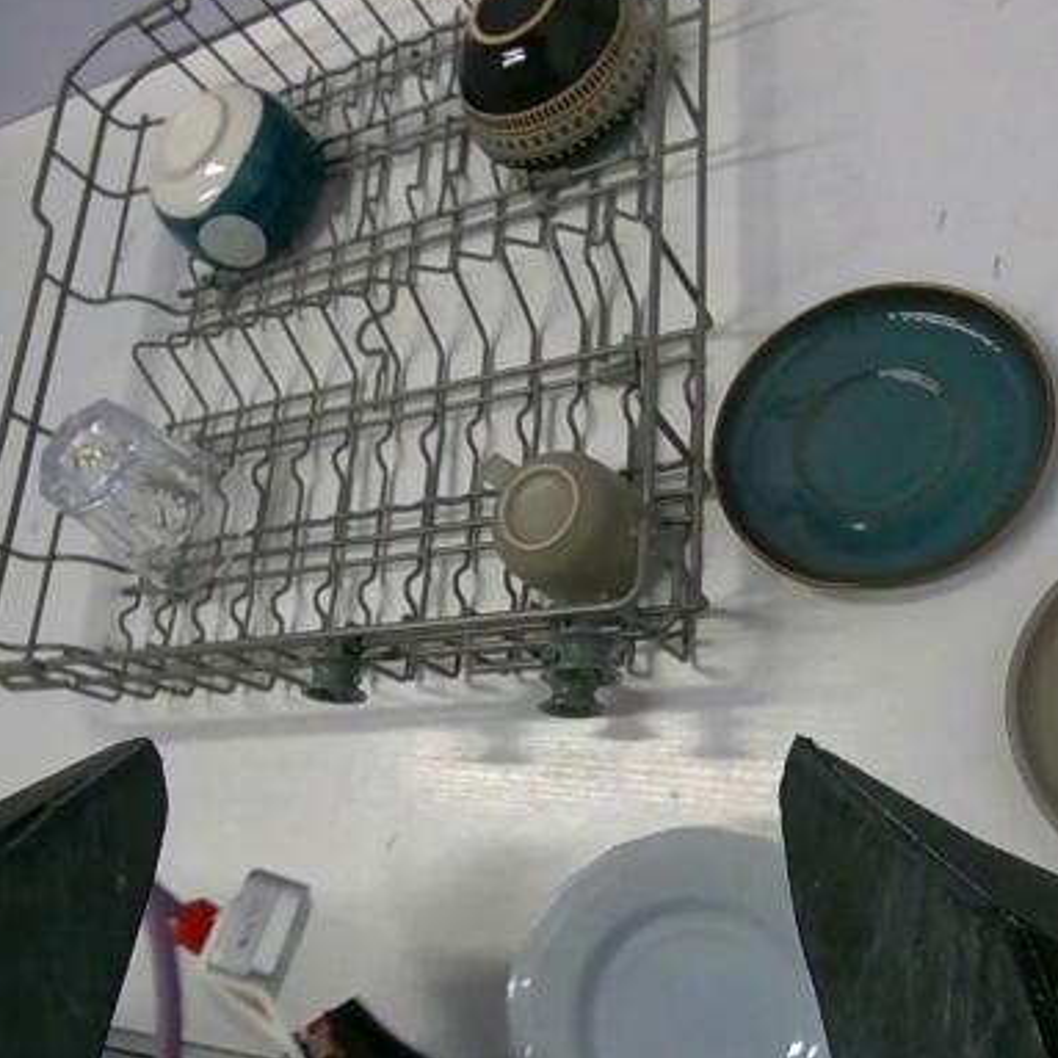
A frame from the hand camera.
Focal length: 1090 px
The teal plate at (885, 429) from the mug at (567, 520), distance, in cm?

About 14.3 cm.

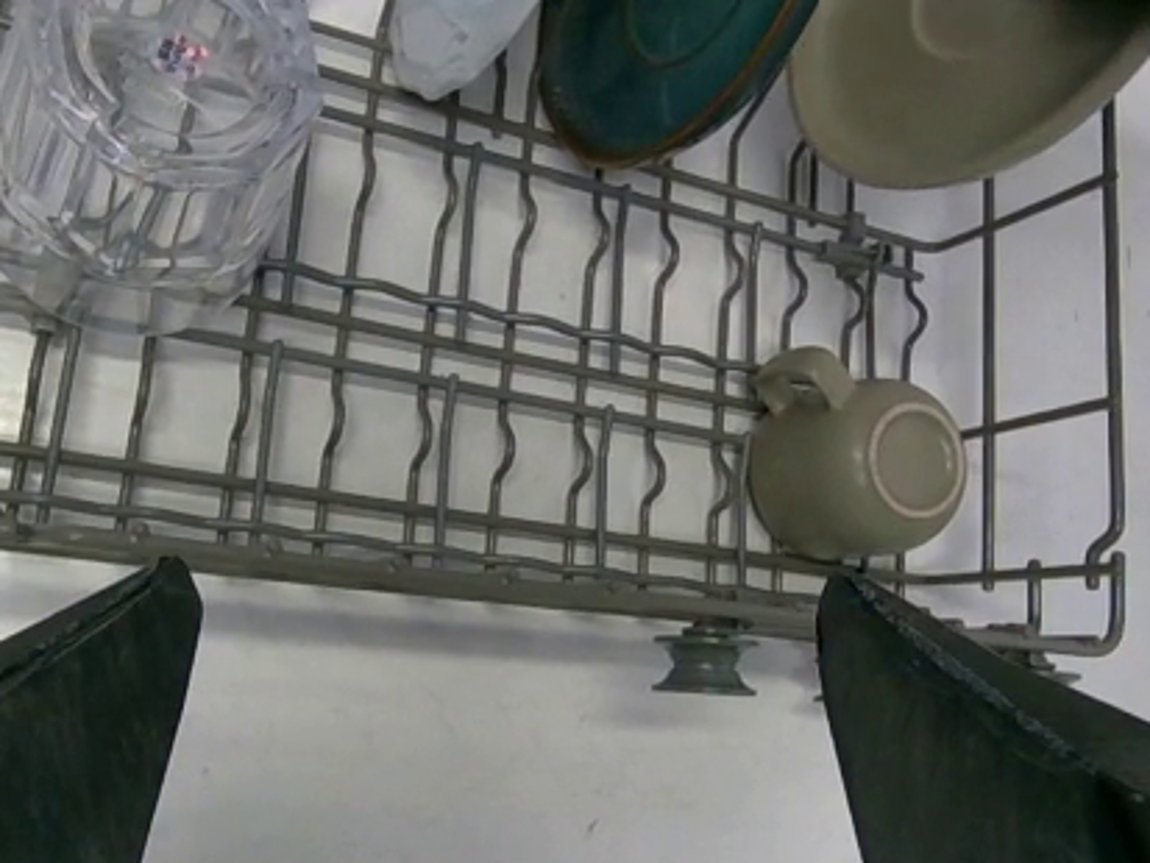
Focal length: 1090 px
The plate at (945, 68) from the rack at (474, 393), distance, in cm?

About 18.0 cm.

